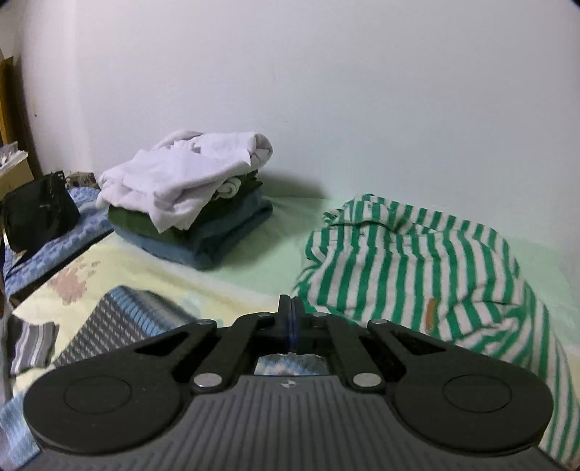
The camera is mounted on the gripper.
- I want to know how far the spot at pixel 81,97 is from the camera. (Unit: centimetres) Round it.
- It's about 65 cm away.
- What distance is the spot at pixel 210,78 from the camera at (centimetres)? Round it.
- About 43 cm.
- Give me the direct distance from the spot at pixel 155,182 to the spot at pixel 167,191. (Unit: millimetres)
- Around 37 mm, point to point.
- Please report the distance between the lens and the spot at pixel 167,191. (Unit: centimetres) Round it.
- Close to 27 cm.
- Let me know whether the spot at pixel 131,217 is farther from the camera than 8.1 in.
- Yep
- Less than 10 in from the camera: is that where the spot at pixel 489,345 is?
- Yep
